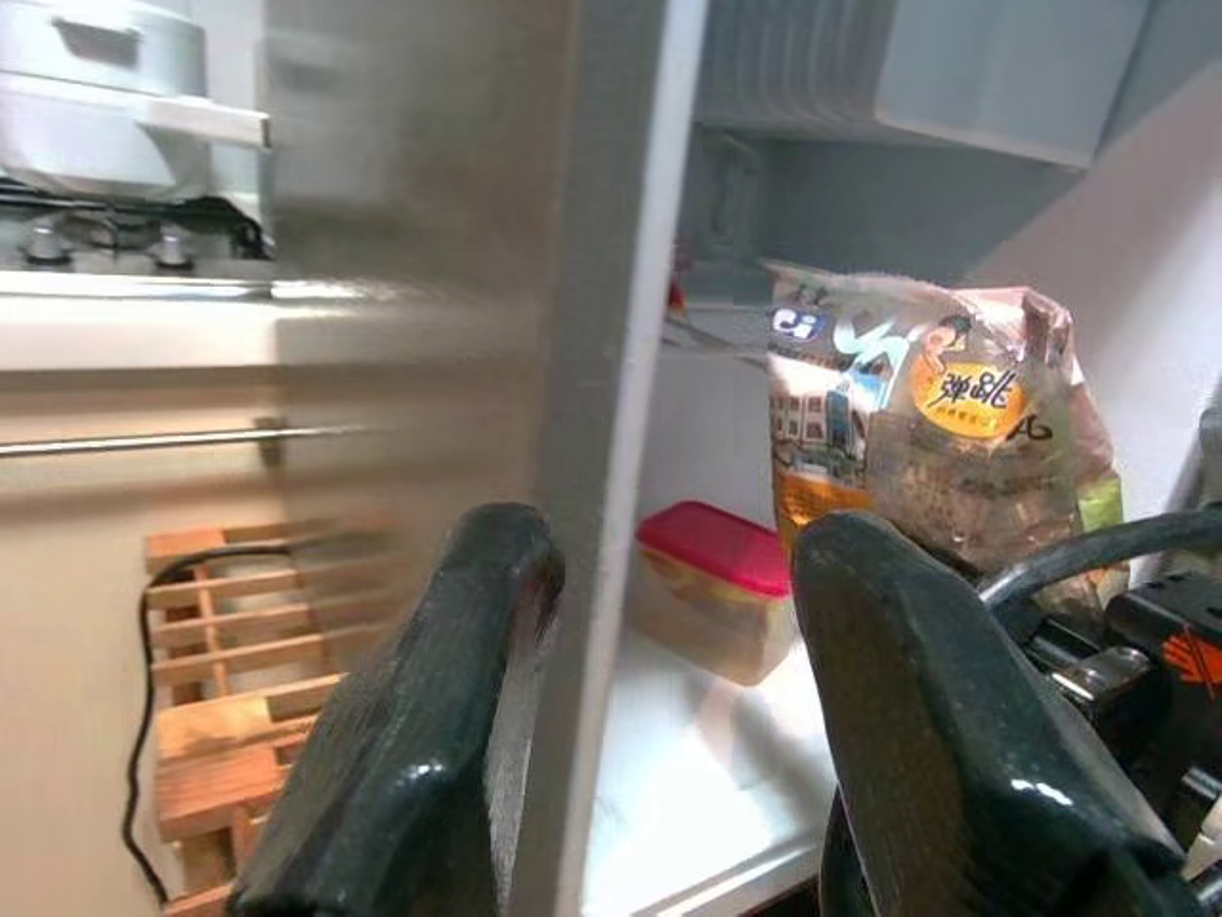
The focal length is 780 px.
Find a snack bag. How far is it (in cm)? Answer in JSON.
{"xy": [930, 405], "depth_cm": 22.0}
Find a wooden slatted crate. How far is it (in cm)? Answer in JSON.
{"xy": [243, 660], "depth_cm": 46.9}
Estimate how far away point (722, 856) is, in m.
0.320
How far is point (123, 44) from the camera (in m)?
0.693
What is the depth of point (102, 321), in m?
0.499
